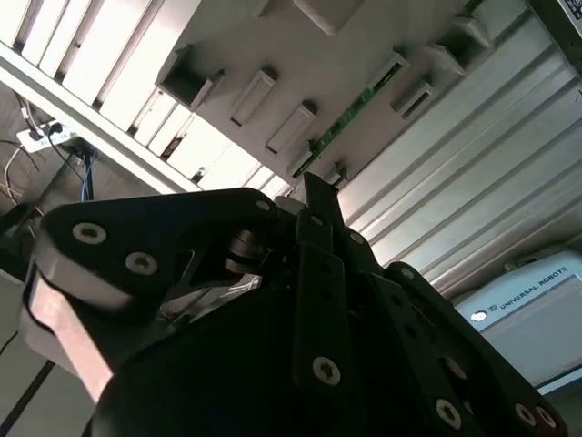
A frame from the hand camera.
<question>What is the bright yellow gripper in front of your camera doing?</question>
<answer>The gripper is black, not yellow.</answer>
<question>The green strip at (350,117) — depth, in centimeters? Format: JSON</question>
<answer>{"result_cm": 31.9}</answer>
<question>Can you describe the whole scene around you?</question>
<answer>My black gripper fills the lower middle of the view, with a grey fixture with raised slots and a thin green strip beyond it. The fixture sits on a ribbed metal surface that is brightly lit on the left. A Universal Robots tablet-like device is at the right, and some cables and a white power strip are on the left.</answer>
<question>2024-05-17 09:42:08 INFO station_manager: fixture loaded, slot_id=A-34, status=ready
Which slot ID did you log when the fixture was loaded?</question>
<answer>The logged slot ID was A-34.</answer>
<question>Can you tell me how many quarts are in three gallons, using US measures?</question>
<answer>Three US gallons equal 12 quarts.</answer>
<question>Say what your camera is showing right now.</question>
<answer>My black gripper is over a grey slotted fixture that holds a thin green strip, on a ribbed metal surface.</answer>
<question>Could you estimate how far the point at (436,264) is from the camera, in centimeters? Format: JSON</question>
<answer>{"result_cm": 43.4}</answer>
